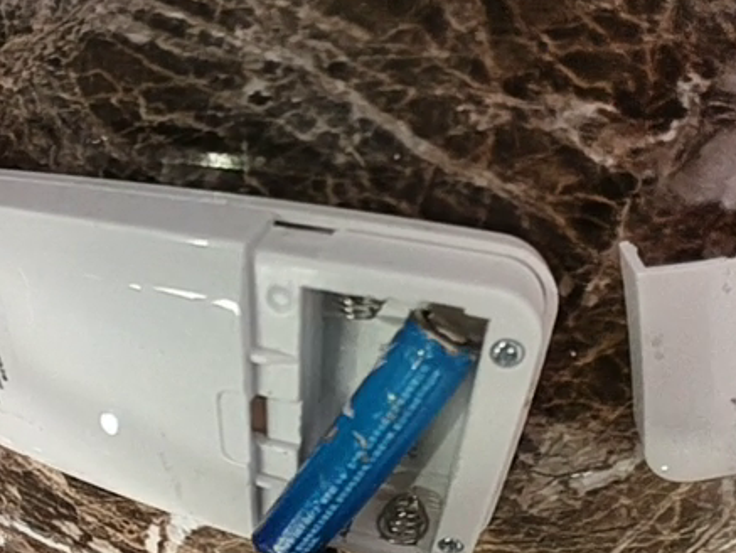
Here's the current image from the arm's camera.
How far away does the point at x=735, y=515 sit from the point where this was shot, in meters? 0.085 m.
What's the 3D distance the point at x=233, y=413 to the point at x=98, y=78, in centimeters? 5.2 cm.
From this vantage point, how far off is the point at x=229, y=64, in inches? 2.7 in.
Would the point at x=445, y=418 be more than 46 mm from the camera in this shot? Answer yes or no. Yes.
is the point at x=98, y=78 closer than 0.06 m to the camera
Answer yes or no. No.
